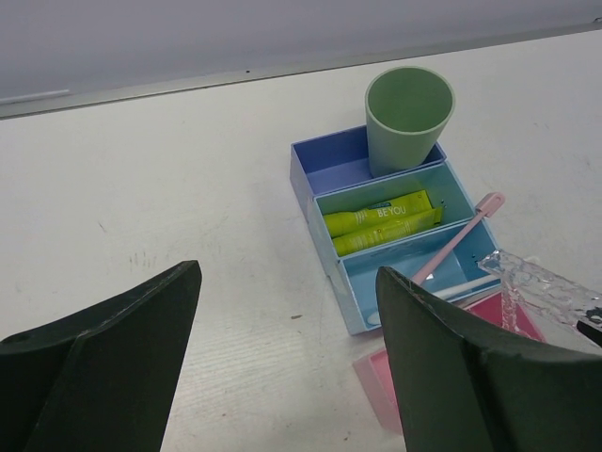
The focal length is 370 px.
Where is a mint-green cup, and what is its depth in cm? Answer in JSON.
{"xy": [410, 101], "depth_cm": 41.1}
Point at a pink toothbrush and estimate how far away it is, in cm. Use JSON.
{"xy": [494, 200], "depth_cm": 38.9}
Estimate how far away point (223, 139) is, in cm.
50.7
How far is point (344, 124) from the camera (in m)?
0.53
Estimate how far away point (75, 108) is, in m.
0.51
